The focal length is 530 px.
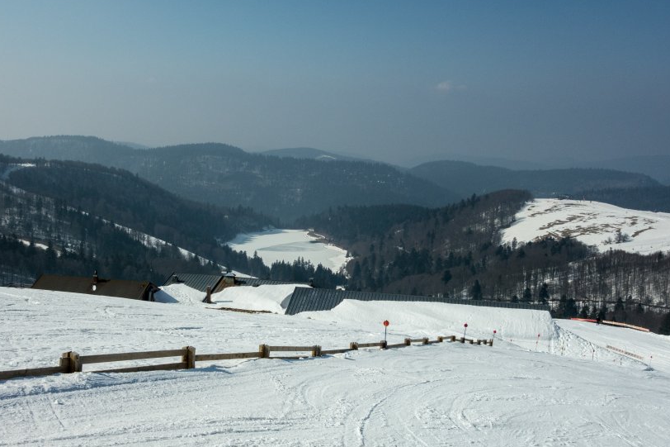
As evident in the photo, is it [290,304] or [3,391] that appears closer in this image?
[3,391]

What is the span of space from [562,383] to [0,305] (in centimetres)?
2909

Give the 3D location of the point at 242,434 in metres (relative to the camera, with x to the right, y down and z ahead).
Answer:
(-1.68, 3.82, 9.33)

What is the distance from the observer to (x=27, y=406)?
29.9ft

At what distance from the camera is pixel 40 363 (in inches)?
577

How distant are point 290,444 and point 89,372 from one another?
5.55 metres

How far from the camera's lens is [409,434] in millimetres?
10702

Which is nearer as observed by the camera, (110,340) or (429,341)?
(110,340)

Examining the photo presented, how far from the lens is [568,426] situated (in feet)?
42.6

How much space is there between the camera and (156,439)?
336 inches

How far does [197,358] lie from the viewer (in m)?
14.0

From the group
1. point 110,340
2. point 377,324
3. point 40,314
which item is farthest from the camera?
point 377,324

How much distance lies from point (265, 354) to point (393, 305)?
37.6 m

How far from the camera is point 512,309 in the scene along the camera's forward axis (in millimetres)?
53806

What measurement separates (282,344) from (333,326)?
13732mm

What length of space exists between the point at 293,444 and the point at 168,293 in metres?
55.2

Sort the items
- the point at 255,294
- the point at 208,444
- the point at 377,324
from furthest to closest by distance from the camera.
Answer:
the point at 255,294 > the point at 377,324 > the point at 208,444

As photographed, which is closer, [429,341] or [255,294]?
[429,341]

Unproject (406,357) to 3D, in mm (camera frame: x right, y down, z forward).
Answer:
(2839, 5444, 21408)

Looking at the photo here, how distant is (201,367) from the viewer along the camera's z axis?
14233mm

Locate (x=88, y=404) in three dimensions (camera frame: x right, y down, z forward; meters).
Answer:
(-4.76, 3.50, 9.82)

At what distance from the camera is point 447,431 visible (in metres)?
11.3

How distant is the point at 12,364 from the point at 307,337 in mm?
16738
